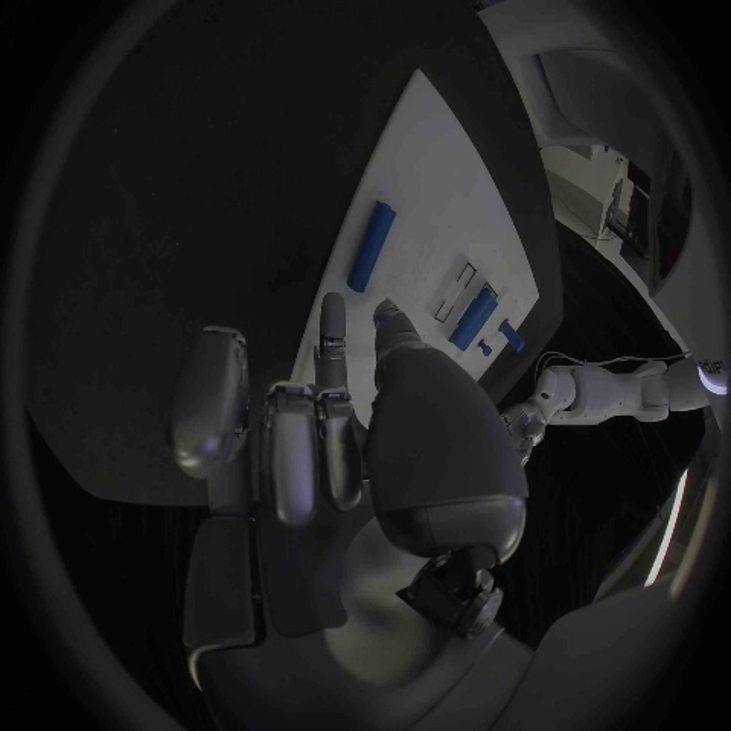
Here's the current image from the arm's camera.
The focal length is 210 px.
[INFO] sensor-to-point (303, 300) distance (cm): 14.5
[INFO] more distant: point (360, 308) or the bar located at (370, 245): point (360, 308)
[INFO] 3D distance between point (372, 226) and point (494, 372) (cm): 44.1
